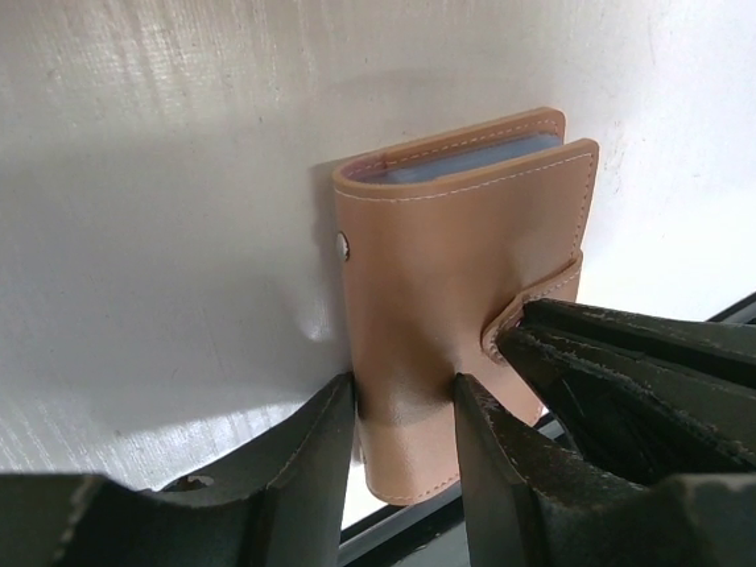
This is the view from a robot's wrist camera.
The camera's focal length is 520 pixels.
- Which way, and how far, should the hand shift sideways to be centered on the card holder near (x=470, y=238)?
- Maybe 17 millimetres to the right.
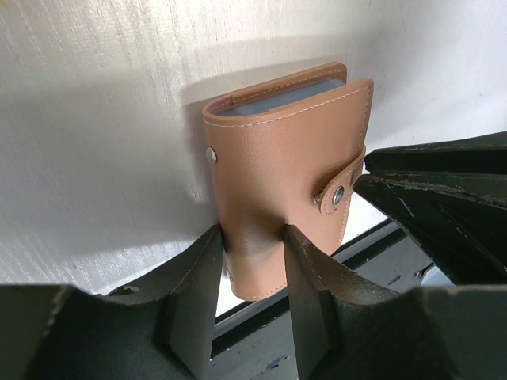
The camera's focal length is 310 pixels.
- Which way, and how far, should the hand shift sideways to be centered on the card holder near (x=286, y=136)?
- Maybe 13 millimetres to the right.
